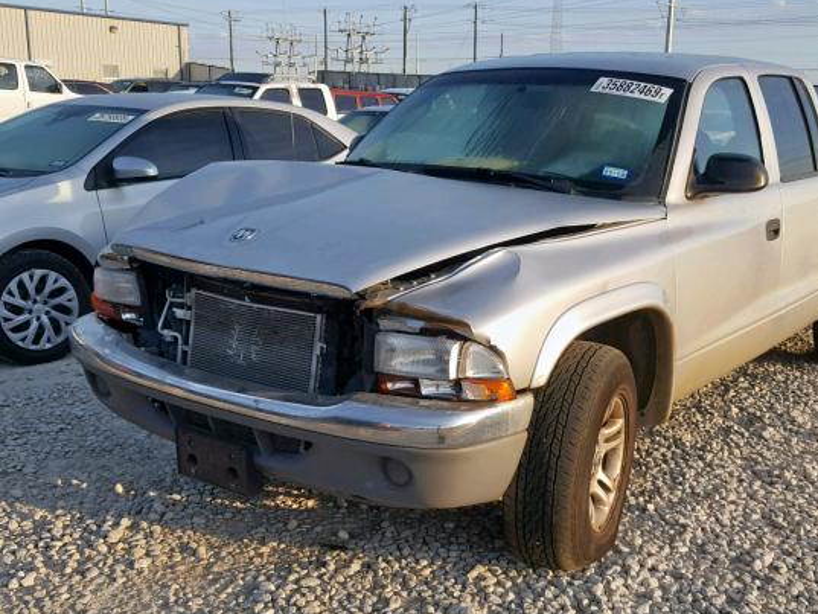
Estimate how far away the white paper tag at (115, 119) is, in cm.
646.1
